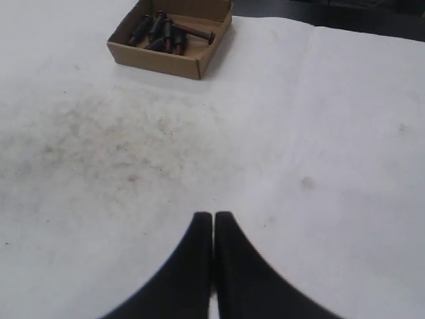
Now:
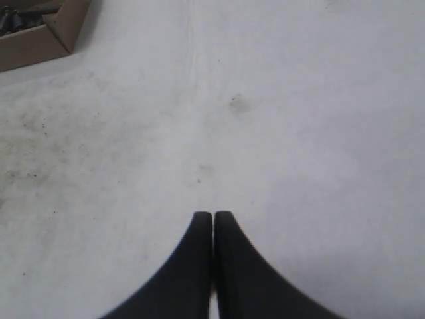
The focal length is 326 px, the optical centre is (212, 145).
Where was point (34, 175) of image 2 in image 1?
[160, 169]
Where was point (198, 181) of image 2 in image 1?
[264, 224]
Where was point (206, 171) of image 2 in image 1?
[271, 220]
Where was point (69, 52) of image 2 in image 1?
[200, 77]
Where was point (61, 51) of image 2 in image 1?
[195, 75]
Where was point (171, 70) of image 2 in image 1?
[269, 131]
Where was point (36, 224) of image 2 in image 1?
[156, 204]
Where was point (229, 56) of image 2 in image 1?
[312, 139]
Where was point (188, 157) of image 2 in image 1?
[261, 204]
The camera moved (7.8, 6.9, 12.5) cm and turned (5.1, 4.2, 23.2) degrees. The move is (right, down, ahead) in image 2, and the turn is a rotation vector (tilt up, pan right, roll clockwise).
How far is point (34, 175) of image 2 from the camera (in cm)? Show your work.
In image 1: (160, 169)
Lens distortion: small
With the camera's turn undone = (160, 169) rotated by (-5.1, -4.2, -23.2) degrees = (155, 222)
Disparity in x = 155 - 34 = 121 px
Pixels from centre = 155 - 212 = -57 px
Depth = (focal length * move right - pixels from centre * move ahead) / disparity = (326 * 7.8 - (-57) * 12.5) / 121 = (2542.8 - (-712.5)) / 121 = 3255.3 / 121 = 26.9 cm
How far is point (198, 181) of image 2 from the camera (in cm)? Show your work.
In image 1: (264, 224)
Lens distortion: small
With the camera's turn undone = (264, 224) rotated by (-5.1, -4.2, -23.2) degrees = (274, 231)
Disparity in x = 274 - 198 = 76 px
Pixels from centre = 274 - 212 = 62 px
Depth = (focal length * move right - pixels from centre * move ahead) / disparity = (326 * 7.8 - 62 * 12.5) / 76 = (2542.8 - 775) / 76 = 1767.8 / 76 = 23.3 cm
